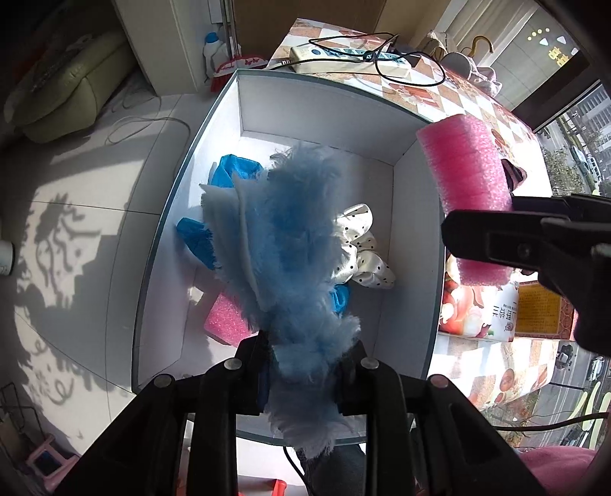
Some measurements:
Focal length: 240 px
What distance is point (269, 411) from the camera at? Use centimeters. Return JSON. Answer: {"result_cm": 7.9}
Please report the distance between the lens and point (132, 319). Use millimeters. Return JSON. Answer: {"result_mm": 723}
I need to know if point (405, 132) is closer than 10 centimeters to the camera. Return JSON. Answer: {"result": false}
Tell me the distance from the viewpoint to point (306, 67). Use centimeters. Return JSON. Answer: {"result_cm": 27.4}
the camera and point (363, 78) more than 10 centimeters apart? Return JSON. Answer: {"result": true}
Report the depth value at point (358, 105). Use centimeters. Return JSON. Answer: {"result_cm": 19.1}
